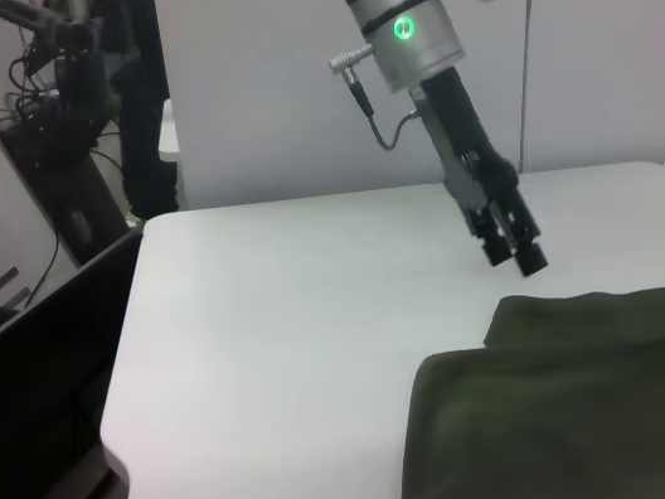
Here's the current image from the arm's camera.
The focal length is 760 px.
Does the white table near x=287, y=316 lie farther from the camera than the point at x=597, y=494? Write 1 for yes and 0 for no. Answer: 1
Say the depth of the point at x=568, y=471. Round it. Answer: around 44 cm
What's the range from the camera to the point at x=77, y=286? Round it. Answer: around 74 cm
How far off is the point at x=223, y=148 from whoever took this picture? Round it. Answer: around 88 cm
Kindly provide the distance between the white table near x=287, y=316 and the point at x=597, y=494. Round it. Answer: around 30 cm
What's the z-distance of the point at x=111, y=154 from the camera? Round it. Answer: around 212 cm
